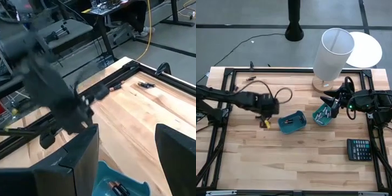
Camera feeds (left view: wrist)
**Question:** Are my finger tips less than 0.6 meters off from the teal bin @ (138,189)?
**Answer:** Yes

